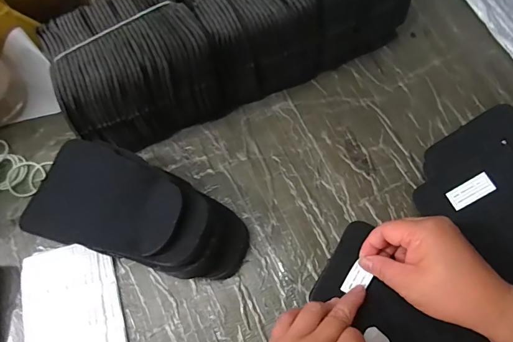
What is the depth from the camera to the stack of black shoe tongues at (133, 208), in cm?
38.3
